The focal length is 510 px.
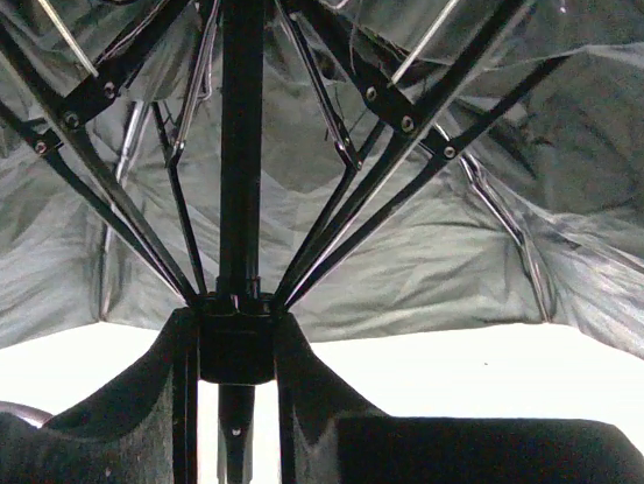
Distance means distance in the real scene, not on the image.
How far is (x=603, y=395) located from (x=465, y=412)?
213 millimetres

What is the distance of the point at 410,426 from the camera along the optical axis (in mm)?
34

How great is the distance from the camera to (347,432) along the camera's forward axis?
3.4 centimetres

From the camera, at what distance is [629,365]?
2.207ft

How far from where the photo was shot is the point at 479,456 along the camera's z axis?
0.033m

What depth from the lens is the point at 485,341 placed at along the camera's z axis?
3.051 feet

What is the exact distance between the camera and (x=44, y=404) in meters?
0.634

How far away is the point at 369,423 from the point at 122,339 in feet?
2.410

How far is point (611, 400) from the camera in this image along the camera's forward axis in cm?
65.1

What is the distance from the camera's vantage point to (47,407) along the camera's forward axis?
63.5cm

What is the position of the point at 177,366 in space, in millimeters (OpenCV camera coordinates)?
(-28, 24, 95)

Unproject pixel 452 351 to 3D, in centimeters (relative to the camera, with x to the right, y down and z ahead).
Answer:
(22.3, 19.1, 90.5)

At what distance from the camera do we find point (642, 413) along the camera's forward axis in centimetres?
60.7

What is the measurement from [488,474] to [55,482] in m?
0.027

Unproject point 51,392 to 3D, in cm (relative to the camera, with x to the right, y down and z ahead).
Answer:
(-36.7, 20.5, 64.0)
